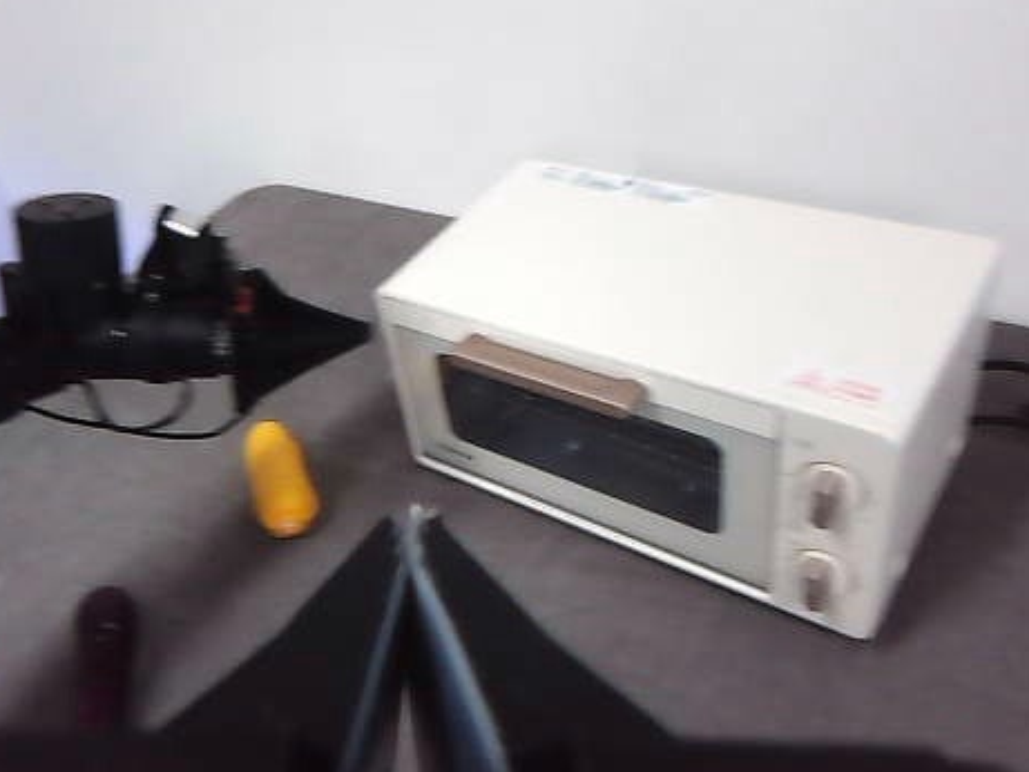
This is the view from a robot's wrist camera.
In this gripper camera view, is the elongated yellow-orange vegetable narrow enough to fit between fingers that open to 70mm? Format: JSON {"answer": true}
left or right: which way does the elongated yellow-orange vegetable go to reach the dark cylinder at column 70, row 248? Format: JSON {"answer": "left"}
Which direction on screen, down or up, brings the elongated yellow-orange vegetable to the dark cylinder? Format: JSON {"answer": "up"}
